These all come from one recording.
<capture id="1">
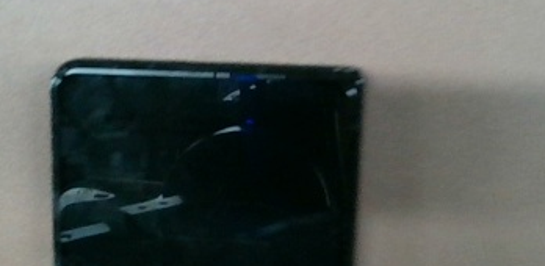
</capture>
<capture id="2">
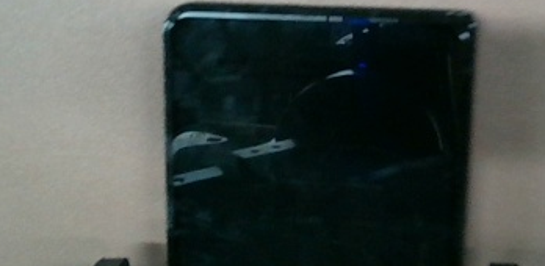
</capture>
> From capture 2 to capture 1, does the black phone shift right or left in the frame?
left
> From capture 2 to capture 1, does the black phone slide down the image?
yes
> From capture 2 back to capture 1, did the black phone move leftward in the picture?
yes
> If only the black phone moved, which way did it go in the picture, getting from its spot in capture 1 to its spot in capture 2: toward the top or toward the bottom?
toward the top
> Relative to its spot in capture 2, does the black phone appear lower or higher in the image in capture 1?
lower
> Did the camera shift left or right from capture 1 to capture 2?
left
